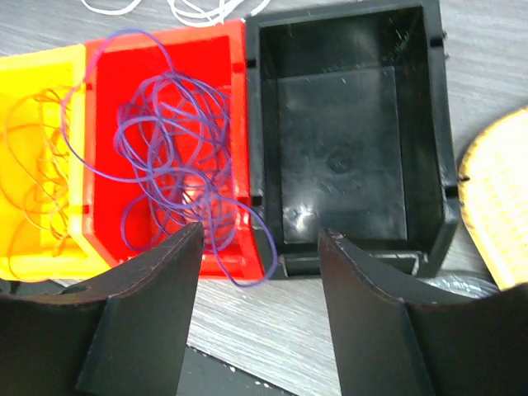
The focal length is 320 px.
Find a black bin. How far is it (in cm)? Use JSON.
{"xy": [351, 144], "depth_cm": 26.6}
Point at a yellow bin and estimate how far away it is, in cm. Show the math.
Position in the image: (34, 74)
Edges: (31, 54), (55, 278)
Apparent span = √((55 - 31)² + (278 - 54)²) = 225 px
True span ≈ 17.7 cm
Distance from the camera = focal length · true span / apparent span = 320 · 17.7 / 225 = 25.2 cm
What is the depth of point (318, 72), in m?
0.272
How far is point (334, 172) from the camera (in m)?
0.266
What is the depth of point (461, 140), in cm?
25.3
